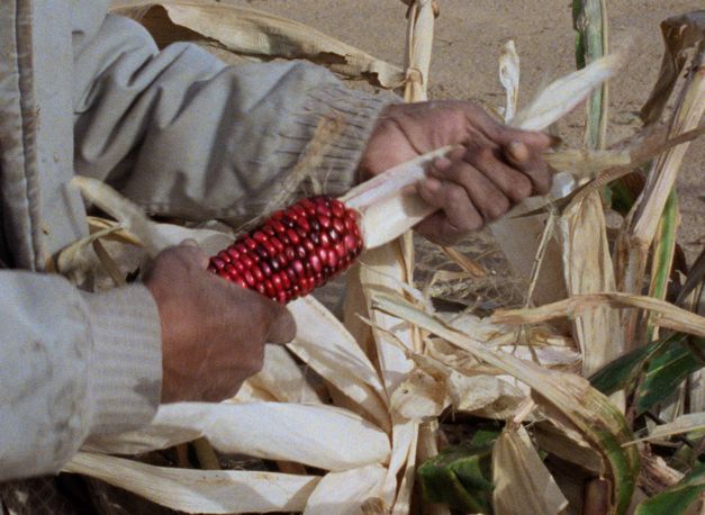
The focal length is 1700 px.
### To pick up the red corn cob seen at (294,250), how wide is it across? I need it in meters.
0.056 m or so.

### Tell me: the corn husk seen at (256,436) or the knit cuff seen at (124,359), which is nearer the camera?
Pretty sure it's the knit cuff.

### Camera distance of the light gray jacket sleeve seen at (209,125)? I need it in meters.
1.209 m, roughly.

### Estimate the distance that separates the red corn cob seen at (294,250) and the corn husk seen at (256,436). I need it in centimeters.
13.0 cm

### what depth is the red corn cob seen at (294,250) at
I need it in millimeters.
1093 mm or so.

